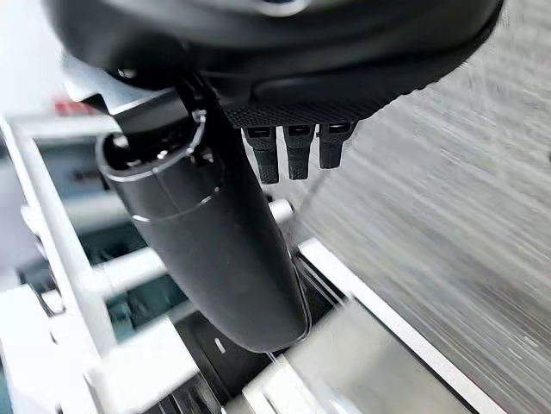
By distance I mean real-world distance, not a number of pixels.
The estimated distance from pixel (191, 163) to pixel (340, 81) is 3.6 cm.
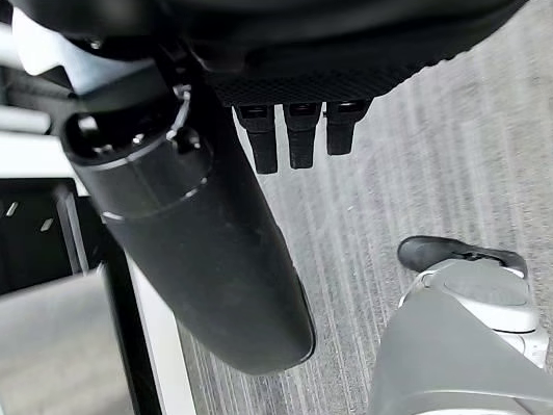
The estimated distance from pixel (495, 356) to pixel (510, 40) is 55.0 cm.
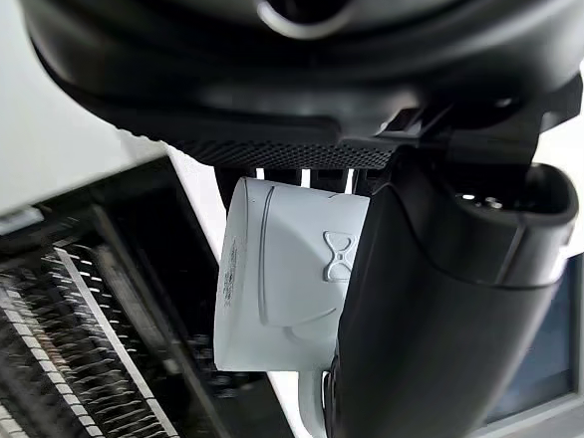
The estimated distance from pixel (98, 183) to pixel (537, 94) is 41.0 cm.
